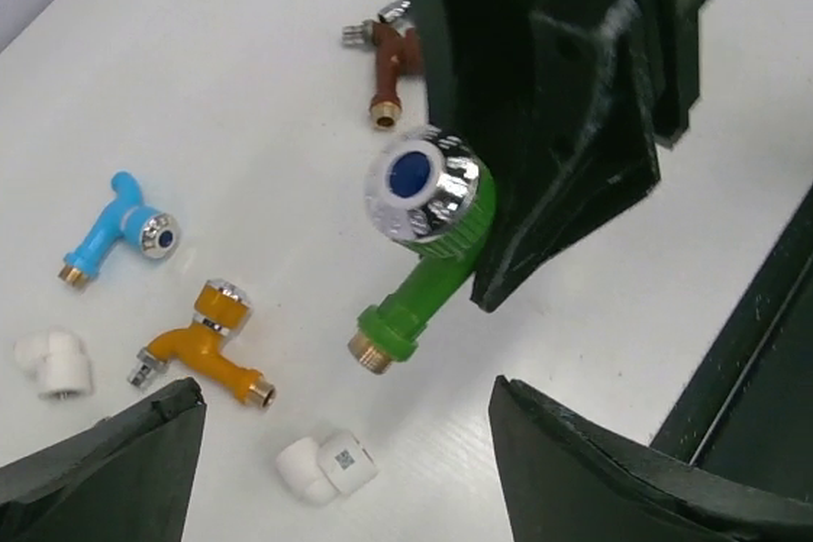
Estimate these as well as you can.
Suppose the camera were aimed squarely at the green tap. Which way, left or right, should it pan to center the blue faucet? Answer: Left.
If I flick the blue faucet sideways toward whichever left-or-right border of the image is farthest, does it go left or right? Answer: Right.
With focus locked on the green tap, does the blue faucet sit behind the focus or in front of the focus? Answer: Behind the focus.
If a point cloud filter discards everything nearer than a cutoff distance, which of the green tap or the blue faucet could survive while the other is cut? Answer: The blue faucet.
